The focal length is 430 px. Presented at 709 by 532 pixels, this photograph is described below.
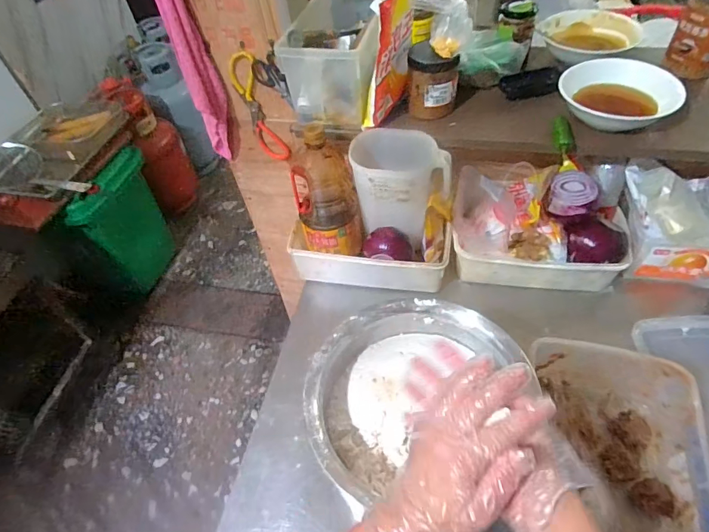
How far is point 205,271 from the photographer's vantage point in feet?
6.74

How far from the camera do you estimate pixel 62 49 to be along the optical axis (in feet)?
6.30

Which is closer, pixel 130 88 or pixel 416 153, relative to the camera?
pixel 416 153

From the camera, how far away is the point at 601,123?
714mm

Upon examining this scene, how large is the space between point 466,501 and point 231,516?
0.43 meters

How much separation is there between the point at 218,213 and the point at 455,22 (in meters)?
1.83

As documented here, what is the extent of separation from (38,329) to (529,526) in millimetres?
1680

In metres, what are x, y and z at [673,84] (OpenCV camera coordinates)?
(0.498, -0.284, 0.678)

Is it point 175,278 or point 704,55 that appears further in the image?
point 175,278

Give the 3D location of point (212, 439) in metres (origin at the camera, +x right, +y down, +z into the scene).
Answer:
(-0.503, 0.618, 1.542)

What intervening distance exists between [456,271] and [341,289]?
8.99 inches

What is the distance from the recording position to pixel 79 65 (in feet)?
6.62

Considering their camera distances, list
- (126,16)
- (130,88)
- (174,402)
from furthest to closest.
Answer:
(126,16), (130,88), (174,402)

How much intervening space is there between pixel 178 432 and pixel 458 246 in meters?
1.29

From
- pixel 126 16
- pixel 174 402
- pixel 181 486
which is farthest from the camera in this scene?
pixel 126 16

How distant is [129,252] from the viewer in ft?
5.66

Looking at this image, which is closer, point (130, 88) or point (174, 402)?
point (174, 402)

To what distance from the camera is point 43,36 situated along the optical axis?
6.011 ft

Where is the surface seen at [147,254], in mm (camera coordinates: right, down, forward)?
(-874, -47, 1834)

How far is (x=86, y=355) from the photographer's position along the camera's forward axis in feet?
5.42

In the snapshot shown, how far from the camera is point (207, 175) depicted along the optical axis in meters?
2.27

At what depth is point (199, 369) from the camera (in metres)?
1.72

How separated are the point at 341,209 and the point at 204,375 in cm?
120.0
